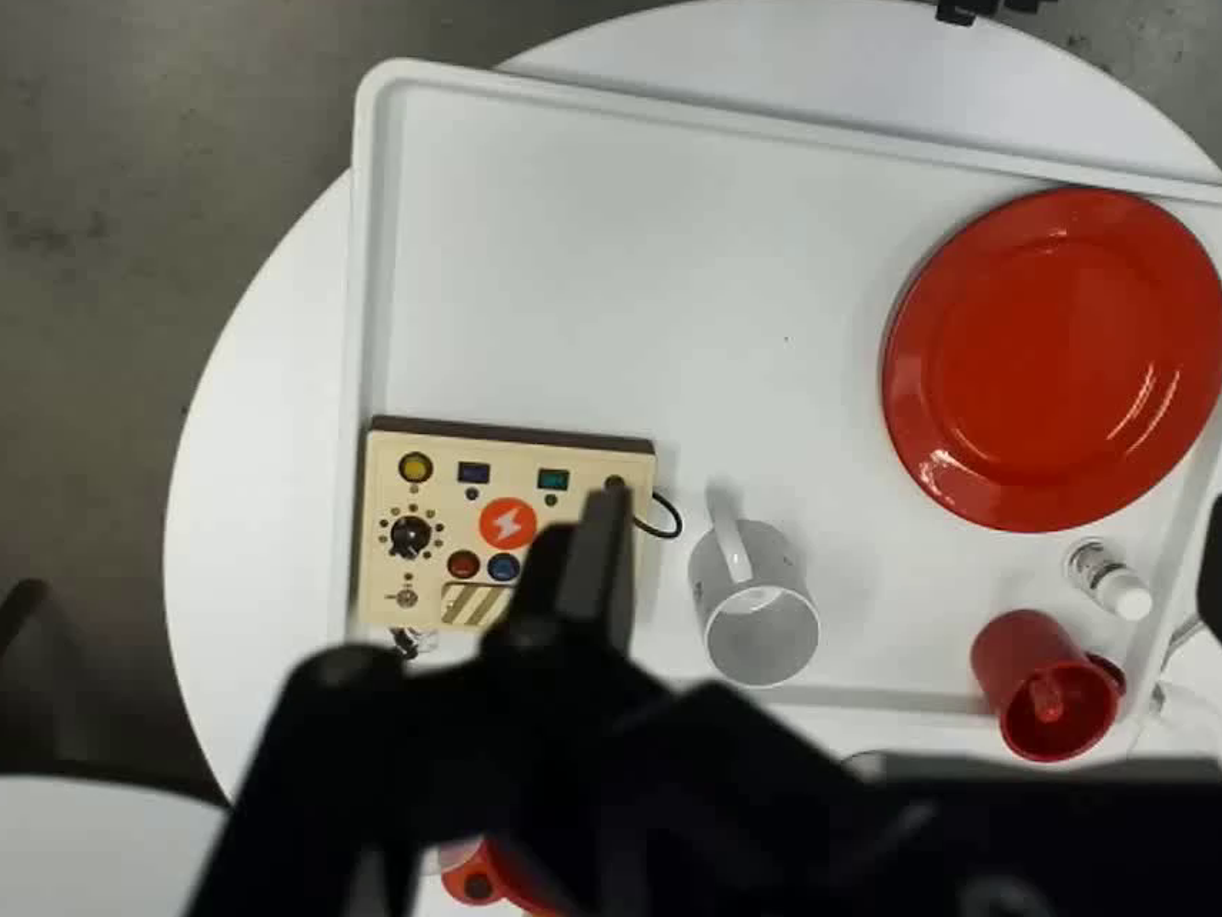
**Question:** Planning a pinch grasp: is the red plate narrower than the 10 cm finger gap? (yes/no)
**Answer:** no

**Question:** At what distance from the camera does the tray appear? Answer in cm.
**Answer:** 71.6 cm

**Question:** What's the as-the-crow-flies distance from the tray at (635, 257) to the red plate at (1054, 364)? Answer in cm.
**Answer:** 31.5 cm

